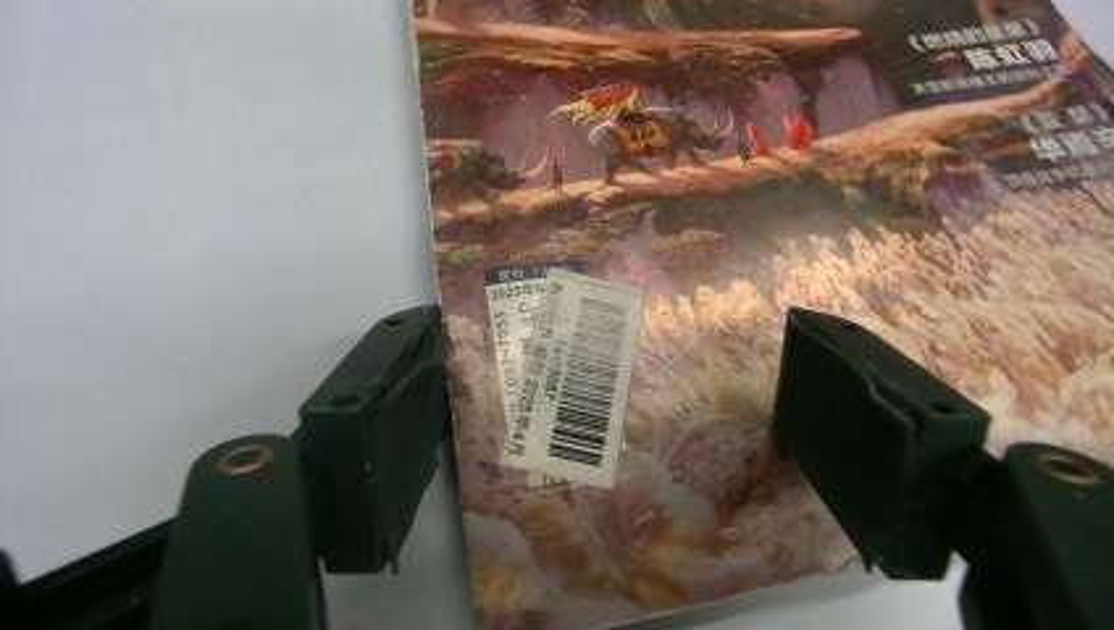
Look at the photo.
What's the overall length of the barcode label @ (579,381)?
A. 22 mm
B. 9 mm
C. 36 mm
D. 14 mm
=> C
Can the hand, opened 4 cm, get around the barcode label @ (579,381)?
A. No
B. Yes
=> B
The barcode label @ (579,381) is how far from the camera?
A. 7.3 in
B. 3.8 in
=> B
